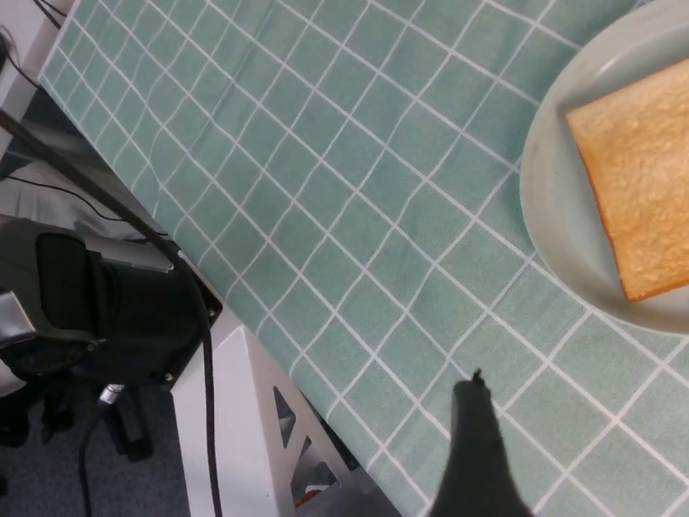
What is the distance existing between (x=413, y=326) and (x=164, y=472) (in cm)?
139.3

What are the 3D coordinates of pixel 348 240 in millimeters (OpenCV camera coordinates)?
(3, -13, 479)

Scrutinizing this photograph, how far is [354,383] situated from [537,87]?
0.230 m

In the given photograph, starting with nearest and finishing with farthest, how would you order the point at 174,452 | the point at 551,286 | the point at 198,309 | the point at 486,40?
the point at 551,286 < the point at 486,40 < the point at 198,309 < the point at 174,452

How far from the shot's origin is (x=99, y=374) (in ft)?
1.706

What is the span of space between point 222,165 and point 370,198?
0.167m

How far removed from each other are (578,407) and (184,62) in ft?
1.592

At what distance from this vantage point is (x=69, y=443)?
191.1 cm

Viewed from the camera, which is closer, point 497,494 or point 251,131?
point 497,494

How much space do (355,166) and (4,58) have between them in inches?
27.03

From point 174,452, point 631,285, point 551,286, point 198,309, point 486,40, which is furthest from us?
point 174,452

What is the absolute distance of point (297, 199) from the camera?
517mm

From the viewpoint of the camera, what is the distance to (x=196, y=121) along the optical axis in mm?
612

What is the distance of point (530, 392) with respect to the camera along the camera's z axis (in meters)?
0.379

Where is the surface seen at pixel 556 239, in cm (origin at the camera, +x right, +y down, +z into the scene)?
(12.4, -1.1, 38.1)

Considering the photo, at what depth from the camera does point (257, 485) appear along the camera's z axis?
0.576 meters

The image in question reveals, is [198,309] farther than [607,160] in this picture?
Yes

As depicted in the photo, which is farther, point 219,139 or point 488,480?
point 219,139

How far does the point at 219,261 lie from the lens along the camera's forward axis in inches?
21.94

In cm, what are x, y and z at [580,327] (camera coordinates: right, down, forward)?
(13.5, 4.0, 37.0)

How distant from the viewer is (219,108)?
1.954ft

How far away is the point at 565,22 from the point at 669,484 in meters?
0.279

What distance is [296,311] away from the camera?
1.628ft
